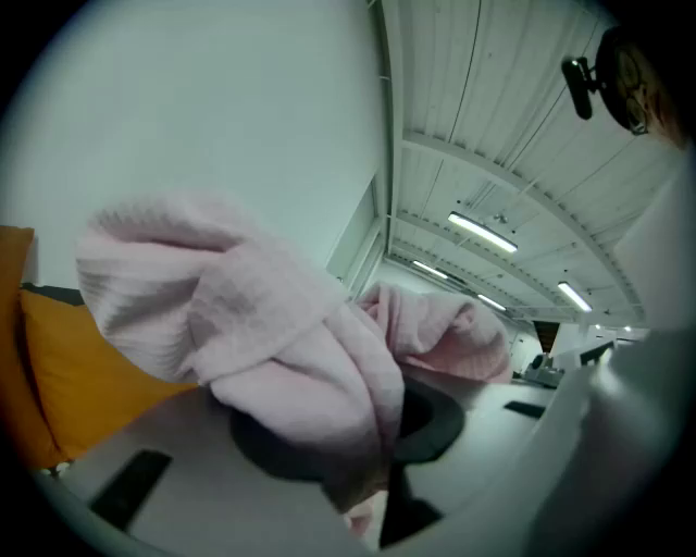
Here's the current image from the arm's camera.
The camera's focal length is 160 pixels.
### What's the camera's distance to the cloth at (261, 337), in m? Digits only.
0.06

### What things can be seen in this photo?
A pink cloth held by a gripper, orange cushions, a white wall, a ceiling with beams and lit lights, and part of a person's head at the upper right.

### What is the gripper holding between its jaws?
A pink cloth

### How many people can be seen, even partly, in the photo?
One person is partly visible.

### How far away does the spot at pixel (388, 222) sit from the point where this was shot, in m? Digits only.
3.28

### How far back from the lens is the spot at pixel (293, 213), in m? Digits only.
0.92

